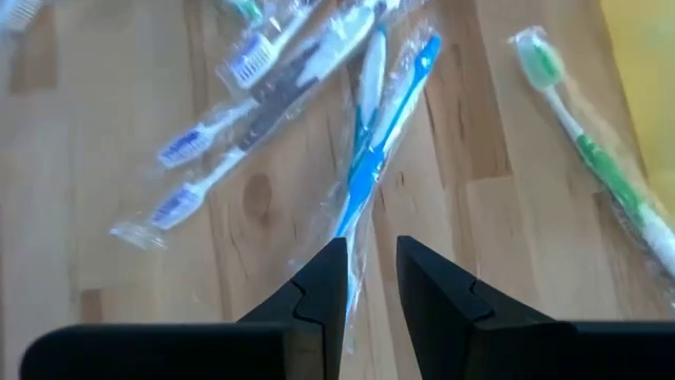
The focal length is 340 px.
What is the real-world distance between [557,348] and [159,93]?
23.4 cm

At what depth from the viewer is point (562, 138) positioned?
202 millimetres

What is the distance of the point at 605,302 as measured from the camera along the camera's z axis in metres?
0.189

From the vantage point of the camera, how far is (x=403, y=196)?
7.83 inches

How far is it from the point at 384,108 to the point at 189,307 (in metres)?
0.159

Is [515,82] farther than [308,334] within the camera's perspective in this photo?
Yes

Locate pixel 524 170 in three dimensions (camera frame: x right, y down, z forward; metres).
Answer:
(0.107, -0.011, 0.200)

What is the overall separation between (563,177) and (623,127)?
50 mm

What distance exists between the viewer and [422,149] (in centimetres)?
20.3

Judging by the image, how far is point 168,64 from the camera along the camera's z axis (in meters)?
0.212

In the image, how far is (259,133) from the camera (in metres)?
0.201

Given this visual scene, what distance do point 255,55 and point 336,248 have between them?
15.2cm

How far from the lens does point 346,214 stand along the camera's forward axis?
0.189 metres

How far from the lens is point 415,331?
86 millimetres

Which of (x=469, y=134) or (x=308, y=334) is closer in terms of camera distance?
(x=308, y=334)

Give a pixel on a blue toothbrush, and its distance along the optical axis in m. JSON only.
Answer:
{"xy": [383, 127], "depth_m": 0.194}

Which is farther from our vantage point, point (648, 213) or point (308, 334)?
point (648, 213)

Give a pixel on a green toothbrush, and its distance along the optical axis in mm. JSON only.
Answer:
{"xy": [591, 164], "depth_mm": 196}

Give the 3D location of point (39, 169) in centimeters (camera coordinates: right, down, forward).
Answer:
(-18.5, -1.2, 20.4)
